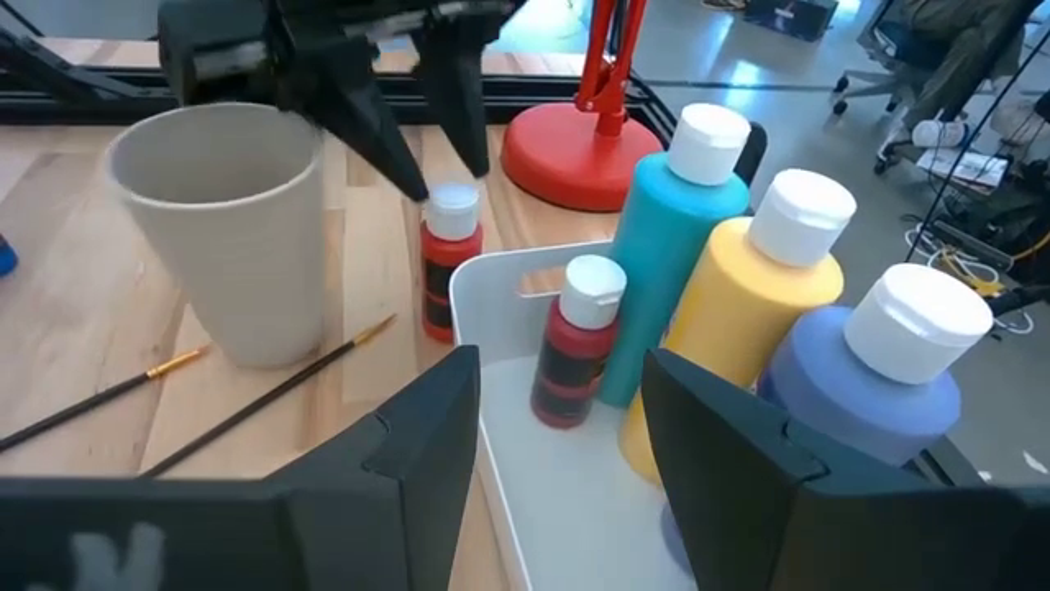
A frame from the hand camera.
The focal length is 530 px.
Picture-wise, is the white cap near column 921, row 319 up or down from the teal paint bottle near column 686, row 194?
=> Down.
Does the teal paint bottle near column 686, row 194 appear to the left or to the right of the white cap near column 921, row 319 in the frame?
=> Left.
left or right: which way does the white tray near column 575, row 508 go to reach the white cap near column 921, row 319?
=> Right.
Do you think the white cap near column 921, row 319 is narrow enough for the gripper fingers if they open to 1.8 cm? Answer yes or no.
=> No.
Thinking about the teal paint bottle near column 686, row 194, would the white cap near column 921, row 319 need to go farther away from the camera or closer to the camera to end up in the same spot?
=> Farther.
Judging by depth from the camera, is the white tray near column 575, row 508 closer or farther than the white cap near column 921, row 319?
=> Farther.
